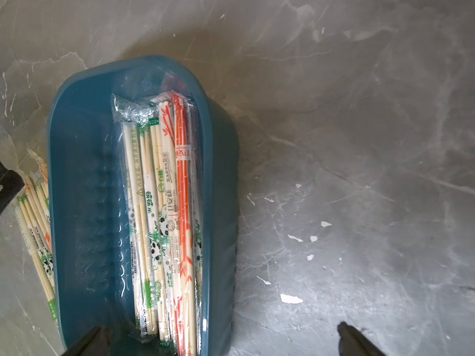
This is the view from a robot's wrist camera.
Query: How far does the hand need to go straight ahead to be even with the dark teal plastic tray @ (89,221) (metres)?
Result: 0.136 metres
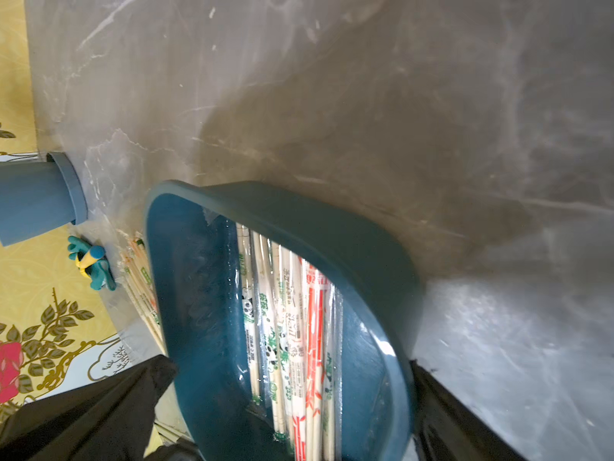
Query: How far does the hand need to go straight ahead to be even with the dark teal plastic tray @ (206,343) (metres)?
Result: 0.106 metres
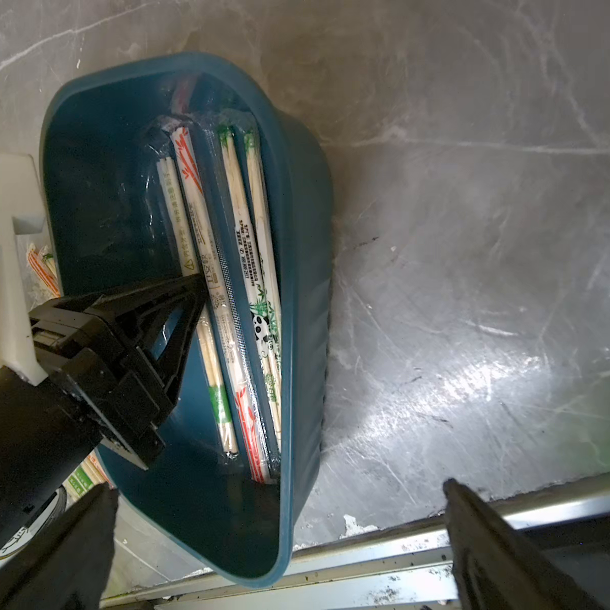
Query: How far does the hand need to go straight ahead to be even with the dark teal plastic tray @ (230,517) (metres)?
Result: 0.083 metres
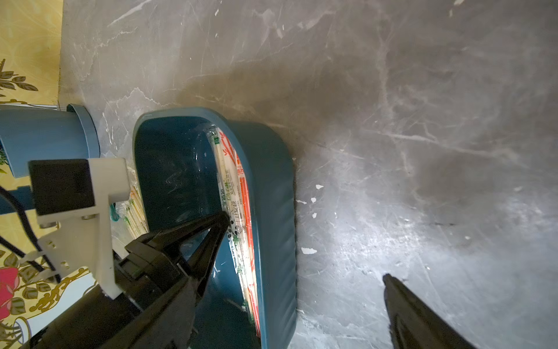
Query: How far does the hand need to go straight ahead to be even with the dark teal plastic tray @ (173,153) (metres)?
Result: 0.152 metres
